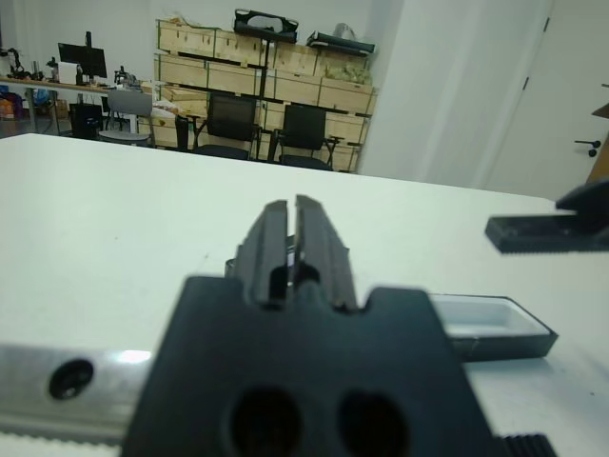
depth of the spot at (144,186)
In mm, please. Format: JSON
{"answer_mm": 405}
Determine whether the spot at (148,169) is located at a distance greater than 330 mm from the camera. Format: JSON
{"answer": true}
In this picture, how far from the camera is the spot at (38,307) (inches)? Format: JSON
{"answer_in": 7.1}
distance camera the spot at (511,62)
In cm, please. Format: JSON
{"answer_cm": 244.2}
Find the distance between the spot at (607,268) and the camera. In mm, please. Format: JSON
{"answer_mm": 400}
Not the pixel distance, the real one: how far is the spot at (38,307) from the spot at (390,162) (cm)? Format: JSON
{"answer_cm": 317.5}
